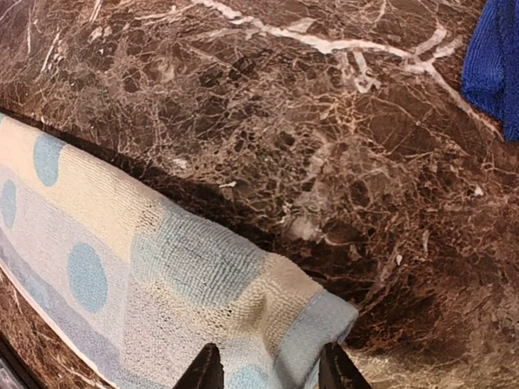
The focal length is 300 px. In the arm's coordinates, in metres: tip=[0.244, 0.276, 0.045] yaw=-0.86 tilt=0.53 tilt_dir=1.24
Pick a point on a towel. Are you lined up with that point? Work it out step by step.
Towel: pixel (137, 281)
Where the gripper would land: (274, 352)
Error right in the picture ≈ -0.078 m
Error up in the picture ≈ 0.013 m
Picture right, in the arm's axes = (cos(yaw), sin(yaw)) = (cos(-0.86), sin(-0.86)) = (0.652, -0.758)
Picture up, in the arm's axes = (-sin(yaw), cos(yaw)) = (0.758, 0.652)
Move = error right × picture right + error up × picture up = -0.078 × (0.652, -0.758) + 0.013 × (0.758, 0.652) = (-0.041, 0.068) m
Target = tip + move = (0.244, 0.276) + (-0.041, 0.068) = (0.203, 0.344) m
Length of the move = √((-0.041)² + 0.068²) = 0.079 m
Lined up (within 0.02 m)? 0.079 ≥ 0.02, so no
